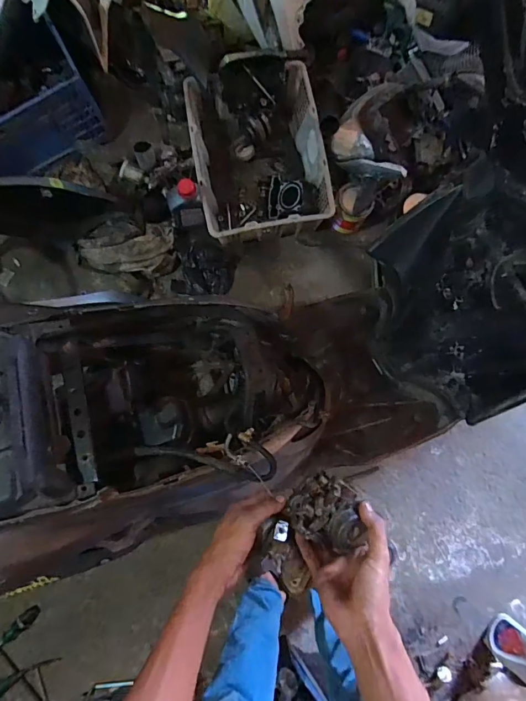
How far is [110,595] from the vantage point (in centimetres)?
117.6

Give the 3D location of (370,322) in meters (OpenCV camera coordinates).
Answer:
(0.281, -0.075, 1.078)

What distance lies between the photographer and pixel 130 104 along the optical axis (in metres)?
1.245

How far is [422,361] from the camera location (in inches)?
36.69

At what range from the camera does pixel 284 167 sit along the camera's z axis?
52.18 inches

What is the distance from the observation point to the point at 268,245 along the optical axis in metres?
1.279

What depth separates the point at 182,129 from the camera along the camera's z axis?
1.331m

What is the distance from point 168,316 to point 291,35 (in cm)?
89.7

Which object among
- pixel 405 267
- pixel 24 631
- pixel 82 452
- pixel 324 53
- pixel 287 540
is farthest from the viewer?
pixel 324 53

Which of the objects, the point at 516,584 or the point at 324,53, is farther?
the point at 324,53

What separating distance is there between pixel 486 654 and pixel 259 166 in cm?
156.4

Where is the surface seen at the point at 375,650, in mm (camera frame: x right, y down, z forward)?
(115, 308, 423)

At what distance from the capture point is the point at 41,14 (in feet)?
3.342

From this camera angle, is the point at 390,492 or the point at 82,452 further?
the point at 390,492

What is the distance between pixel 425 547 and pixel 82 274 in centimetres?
133.2

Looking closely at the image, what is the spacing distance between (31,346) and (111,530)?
12.45 inches

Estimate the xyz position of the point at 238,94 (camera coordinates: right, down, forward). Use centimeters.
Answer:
(-7.0, -74.7, 119.8)

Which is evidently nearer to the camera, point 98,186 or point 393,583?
point 393,583

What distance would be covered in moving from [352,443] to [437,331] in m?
0.317

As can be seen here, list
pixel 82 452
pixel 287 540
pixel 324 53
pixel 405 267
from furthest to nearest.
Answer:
1. pixel 324 53
2. pixel 405 267
3. pixel 82 452
4. pixel 287 540

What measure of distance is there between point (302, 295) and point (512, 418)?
750 millimetres

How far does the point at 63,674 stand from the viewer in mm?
1156

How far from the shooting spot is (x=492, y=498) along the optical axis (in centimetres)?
124.1
